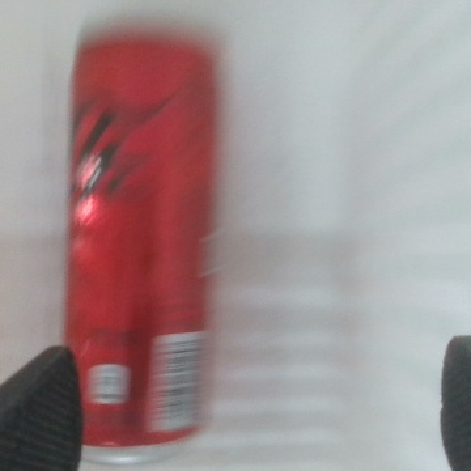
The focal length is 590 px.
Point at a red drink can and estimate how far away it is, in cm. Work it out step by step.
Location: (141, 249)
Endpoints: (70, 246), (207, 250)
Apparent size = sqrt((207 - 70)^2 + (250 - 246)^2) = 137 px
Physical size ≈ 4.8 cm
Distance = focal length * physical size / apparent size = 590 * 4.8 / 137 = 20.7 cm
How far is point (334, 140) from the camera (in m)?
0.269
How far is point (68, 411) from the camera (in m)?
0.110
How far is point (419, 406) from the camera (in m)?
0.272
